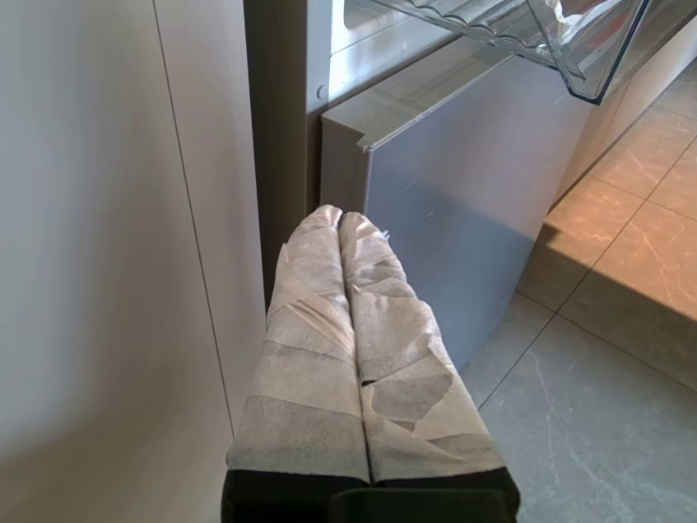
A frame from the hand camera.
**Question:** Give me the direct distance from the surface at (x=204, y=76) to the surface at (x=105, y=378). Use inches.
**Answer:** The 3D distance between the surface at (x=204, y=76) and the surface at (x=105, y=378) comes to 9.7 inches.

**Question:** Can you see a cabinet panel? Reply YES or NO.
**Answer:** YES

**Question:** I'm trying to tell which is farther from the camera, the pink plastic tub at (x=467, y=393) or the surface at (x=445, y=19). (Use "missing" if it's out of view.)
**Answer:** missing

**Question:** From this vantage point, how far off is the surface at (x=48, y=445)? Use inches.
**Answer:** The distance between the lens and the surface at (x=48, y=445) is 15.6 inches.

